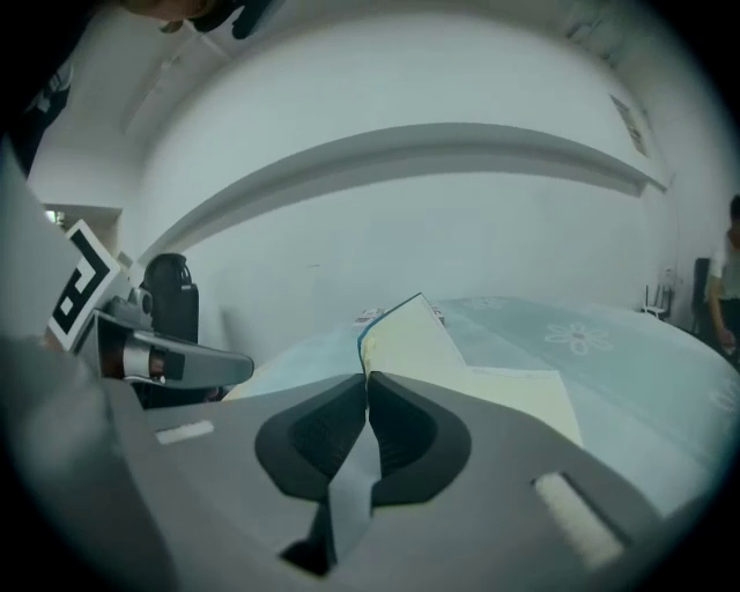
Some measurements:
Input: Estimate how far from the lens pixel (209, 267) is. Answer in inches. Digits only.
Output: 38
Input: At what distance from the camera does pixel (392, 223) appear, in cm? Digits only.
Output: 76
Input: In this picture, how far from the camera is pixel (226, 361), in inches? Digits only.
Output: 4
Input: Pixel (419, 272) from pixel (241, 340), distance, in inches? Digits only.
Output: 47
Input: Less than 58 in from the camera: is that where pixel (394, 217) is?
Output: Yes
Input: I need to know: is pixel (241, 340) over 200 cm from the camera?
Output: No
